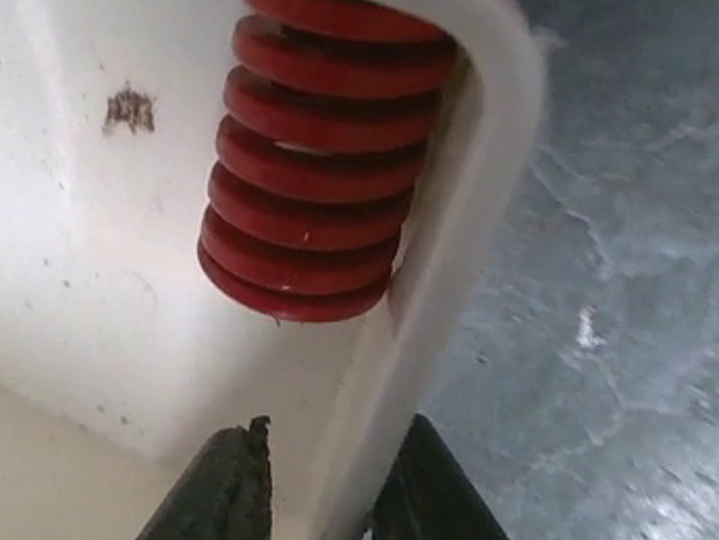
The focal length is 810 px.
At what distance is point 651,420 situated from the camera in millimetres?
141

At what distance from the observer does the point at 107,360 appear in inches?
6.93

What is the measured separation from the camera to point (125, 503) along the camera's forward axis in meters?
0.18

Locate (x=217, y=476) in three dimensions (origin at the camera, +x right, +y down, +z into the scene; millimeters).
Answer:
(-13, 19, 77)

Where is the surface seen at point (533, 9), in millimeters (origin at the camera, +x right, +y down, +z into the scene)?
(25, -37, 119)

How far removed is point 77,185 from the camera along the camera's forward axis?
6.15 inches

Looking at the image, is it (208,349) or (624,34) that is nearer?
(624,34)

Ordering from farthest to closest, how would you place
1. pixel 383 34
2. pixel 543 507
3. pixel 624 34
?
1. pixel 543 507
2. pixel 624 34
3. pixel 383 34

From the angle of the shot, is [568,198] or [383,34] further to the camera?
[568,198]

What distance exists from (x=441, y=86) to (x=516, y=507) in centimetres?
9.2

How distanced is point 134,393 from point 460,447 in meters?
0.07

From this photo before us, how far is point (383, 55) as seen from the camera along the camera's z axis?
9.5 cm

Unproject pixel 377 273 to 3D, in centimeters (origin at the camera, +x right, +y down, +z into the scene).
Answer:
(0.2, 0.1, 10.7)

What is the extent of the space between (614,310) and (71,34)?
104 millimetres

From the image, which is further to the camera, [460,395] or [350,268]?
[460,395]

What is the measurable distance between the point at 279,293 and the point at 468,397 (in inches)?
2.34

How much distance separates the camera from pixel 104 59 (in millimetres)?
142

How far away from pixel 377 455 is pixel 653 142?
0.218 feet

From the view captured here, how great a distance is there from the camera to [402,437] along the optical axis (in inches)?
3.19

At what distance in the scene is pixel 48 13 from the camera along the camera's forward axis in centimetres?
14.0

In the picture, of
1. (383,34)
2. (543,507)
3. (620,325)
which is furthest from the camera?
(543,507)

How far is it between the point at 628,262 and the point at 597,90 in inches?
1.09

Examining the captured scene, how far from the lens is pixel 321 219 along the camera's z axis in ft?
0.33
